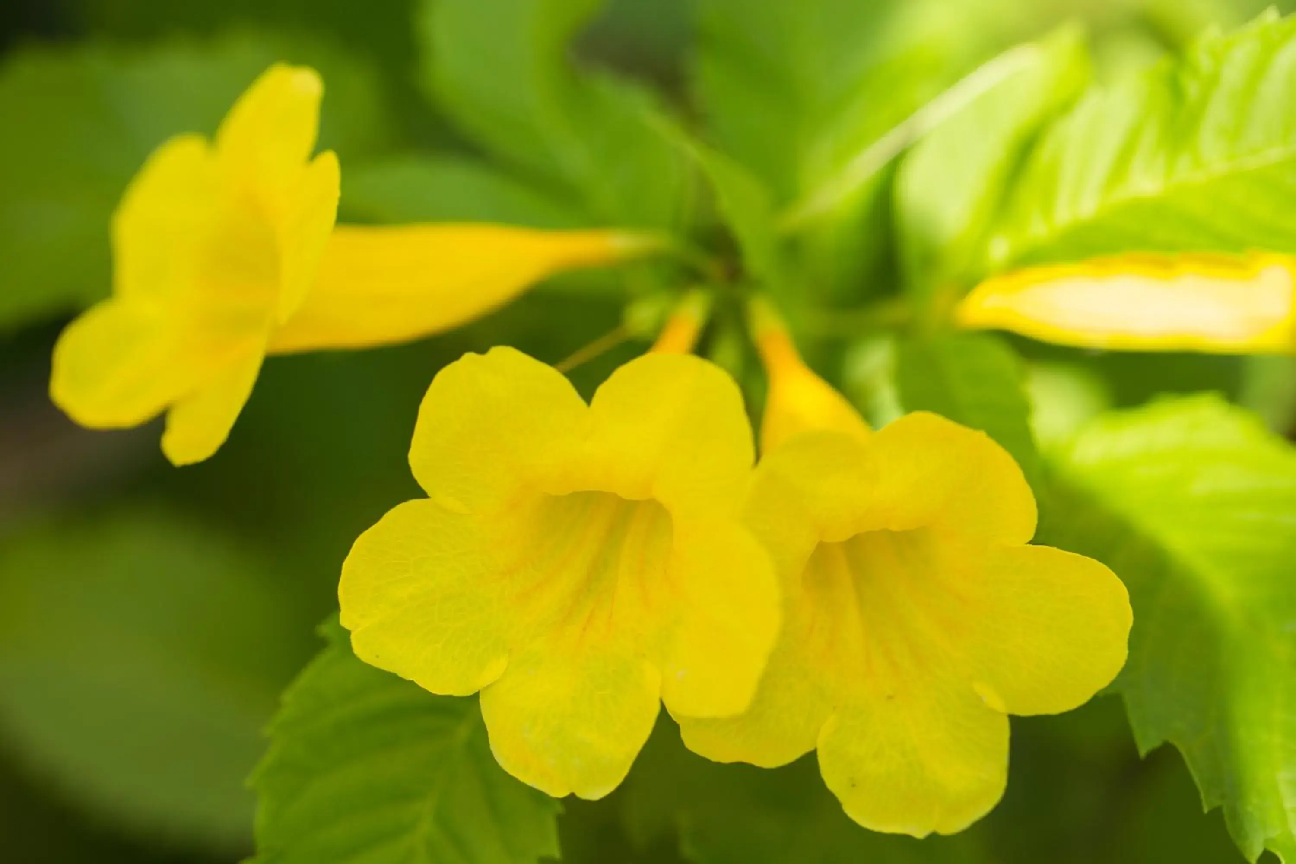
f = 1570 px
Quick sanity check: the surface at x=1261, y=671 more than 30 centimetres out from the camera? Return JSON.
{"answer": false}
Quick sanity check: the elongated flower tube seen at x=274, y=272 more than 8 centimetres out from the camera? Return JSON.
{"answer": true}
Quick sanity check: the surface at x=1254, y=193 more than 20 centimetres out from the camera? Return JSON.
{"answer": false}
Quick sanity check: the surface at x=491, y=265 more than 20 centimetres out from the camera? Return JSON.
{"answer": false}
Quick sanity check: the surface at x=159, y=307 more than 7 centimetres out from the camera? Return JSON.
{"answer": true}
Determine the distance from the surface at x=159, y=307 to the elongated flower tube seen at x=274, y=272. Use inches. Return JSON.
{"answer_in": 0.4}
